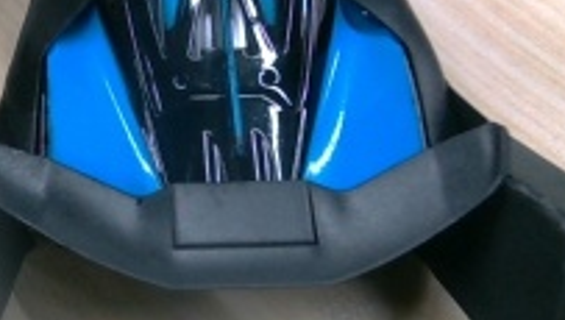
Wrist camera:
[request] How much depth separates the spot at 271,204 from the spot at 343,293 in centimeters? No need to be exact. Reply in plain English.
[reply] Around 4 centimeters deeper.
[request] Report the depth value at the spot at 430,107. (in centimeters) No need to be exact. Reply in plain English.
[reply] It's 8 centimeters away.
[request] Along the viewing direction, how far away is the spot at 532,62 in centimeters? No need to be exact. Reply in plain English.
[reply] Approximately 14 centimeters.
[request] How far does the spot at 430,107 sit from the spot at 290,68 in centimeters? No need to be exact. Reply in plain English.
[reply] Estimated: 2 centimeters.
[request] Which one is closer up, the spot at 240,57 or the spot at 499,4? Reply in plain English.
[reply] I'd say the spot at 240,57.
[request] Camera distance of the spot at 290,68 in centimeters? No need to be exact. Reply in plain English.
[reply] Looks like 8 centimeters.
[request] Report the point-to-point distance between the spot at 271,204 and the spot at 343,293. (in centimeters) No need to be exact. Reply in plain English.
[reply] About 4 centimeters apart.
